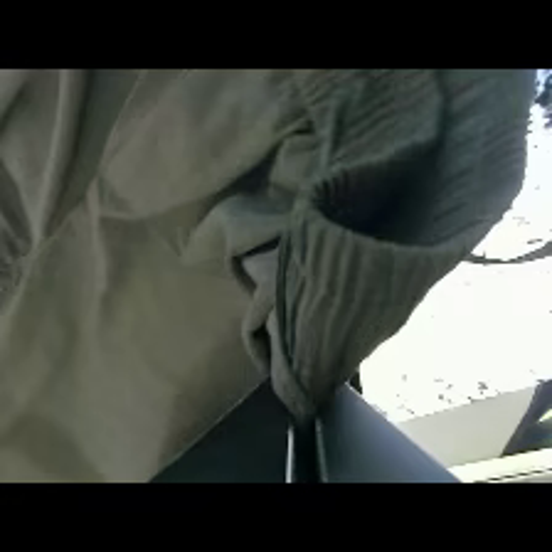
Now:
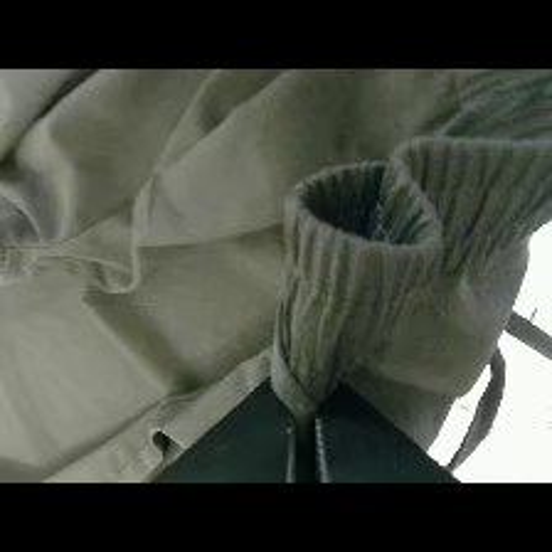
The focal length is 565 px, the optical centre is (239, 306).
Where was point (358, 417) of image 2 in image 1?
on the gripper
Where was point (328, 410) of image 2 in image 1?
on the gripper
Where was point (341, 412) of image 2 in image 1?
on the gripper
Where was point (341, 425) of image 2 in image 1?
on the gripper
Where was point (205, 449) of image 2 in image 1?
on the gripper
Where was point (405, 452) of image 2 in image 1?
on the gripper
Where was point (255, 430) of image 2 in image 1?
on the gripper
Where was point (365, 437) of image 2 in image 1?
on the gripper
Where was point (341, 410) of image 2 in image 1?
on the gripper
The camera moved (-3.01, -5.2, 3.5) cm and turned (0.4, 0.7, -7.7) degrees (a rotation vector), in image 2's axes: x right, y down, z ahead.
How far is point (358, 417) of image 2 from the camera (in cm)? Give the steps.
In image 1: it moves with the camera, so can't triangulate
Depth by eye ≈ 12.6 cm
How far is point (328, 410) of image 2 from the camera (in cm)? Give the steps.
In image 1: it moves with the camera, so can't triangulate
Depth by eye ≈ 13.0 cm
